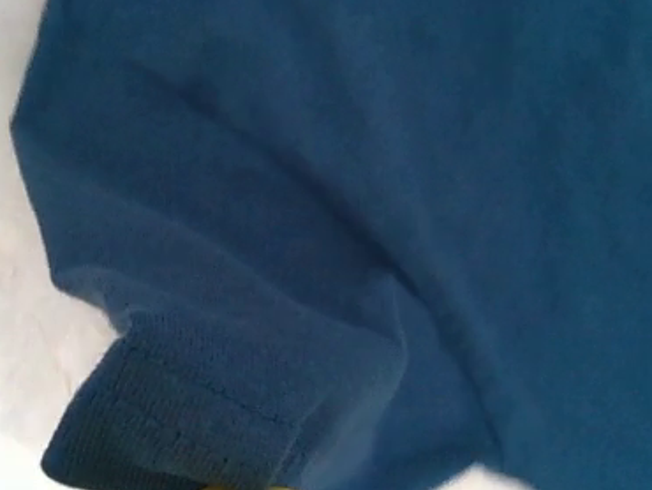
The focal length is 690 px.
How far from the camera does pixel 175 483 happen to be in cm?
9.5

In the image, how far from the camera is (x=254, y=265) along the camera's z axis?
0.722ft

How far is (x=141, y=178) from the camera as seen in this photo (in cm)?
21.7

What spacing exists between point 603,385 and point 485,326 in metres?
0.049

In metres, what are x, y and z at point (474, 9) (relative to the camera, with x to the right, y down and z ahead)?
(0.051, -0.081, 0.248)

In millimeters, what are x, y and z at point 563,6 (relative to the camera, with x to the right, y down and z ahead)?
(83, -84, 255)

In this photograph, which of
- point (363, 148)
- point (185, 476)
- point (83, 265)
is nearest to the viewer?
point (185, 476)

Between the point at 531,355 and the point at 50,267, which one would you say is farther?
the point at 531,355

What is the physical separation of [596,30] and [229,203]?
14.5 centimetres

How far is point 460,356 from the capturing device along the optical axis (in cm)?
24.0

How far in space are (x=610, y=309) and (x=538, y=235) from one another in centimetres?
3.7

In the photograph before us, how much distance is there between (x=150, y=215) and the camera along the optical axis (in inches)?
8.41

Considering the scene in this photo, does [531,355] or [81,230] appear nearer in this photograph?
[81,230]

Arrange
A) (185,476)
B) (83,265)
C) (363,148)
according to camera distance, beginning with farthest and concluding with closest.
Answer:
(363,148) > (83,265) > (185,476)

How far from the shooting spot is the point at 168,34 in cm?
22.1

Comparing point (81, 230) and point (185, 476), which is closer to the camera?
point (185, 476)

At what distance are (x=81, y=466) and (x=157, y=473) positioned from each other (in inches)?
0.48

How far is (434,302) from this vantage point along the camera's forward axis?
0.779 feet

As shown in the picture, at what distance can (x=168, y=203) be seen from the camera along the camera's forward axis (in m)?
0.217

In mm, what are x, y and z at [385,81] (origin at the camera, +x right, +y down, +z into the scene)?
(19, -54, 238)

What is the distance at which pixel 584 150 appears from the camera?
0.832ft

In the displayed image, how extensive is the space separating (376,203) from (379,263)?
0.020m
